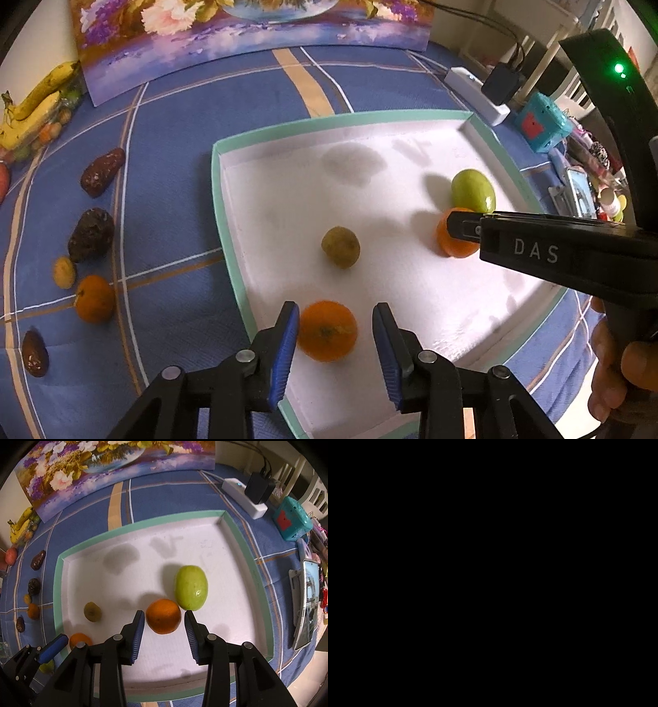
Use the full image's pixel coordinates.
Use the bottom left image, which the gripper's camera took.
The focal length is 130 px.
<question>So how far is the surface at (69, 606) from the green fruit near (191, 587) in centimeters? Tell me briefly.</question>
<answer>Roughly 19.4 cm.</answer>
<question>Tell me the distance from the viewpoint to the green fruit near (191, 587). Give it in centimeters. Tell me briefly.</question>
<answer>Approximately 12.3 cm.</answer>
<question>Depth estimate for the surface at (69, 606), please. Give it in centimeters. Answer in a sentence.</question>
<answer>It's roughly 16.5 cm from the lens.</answer>
